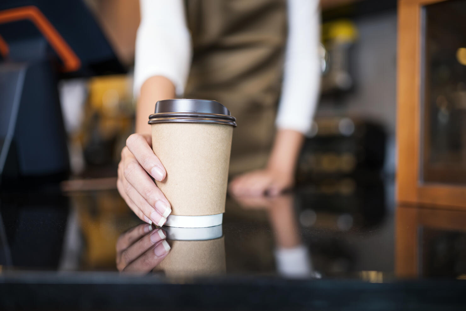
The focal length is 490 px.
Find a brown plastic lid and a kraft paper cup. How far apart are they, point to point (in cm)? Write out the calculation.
Brown plastic lid: pixel (191, 112), depth ~ 48.6 cm
Kraft paper cup: pixel (193, 165), depth ~ 50.5 cm
Gap across the image ~ 5.2 cm
Depth gap = 50.5 - 48.6 = 1.9 cm
Straight-line distance = sqrt(gap across the image**2 + depth gap**2) = sqrt(5.2**2 + 1.9**2) = 5.5 cm
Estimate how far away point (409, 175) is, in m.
0.716
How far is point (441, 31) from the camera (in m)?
0.712
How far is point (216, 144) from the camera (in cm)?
51.2
